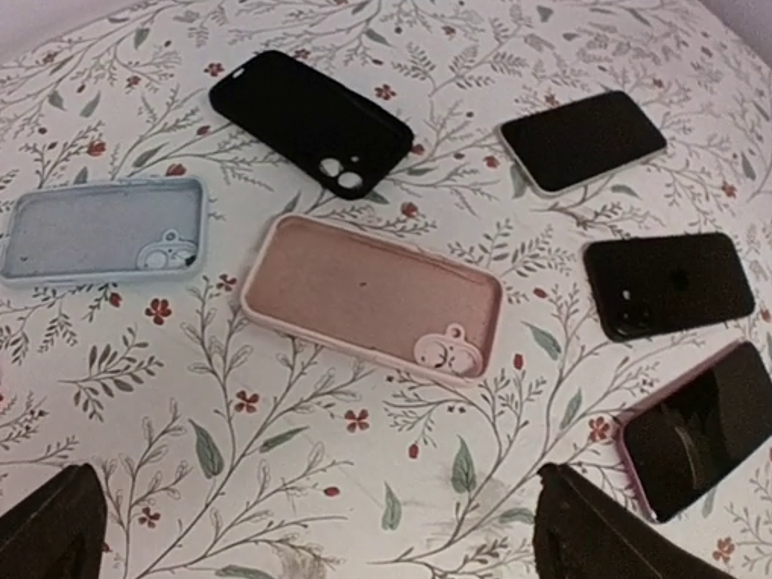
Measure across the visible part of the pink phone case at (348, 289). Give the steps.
True size: about 15.3 cm
Edges: (256, 259), (493, 336)
Size in the image = sqrt((493 - 256)^2 + (336 - 259)^2) = 249 px
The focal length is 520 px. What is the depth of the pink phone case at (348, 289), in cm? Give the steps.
Distance from the camera = focal length * true size / size in the image = 520 * 15.3 / 249 = 32.0 cm
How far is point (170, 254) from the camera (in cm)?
32.4
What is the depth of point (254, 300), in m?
0.309
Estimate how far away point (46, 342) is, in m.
0.296
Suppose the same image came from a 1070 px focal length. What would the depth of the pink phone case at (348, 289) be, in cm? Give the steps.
Distance from the camera = focal length * true size / size in the image = 1070 * 15.3 / 249 = 65.7 cm
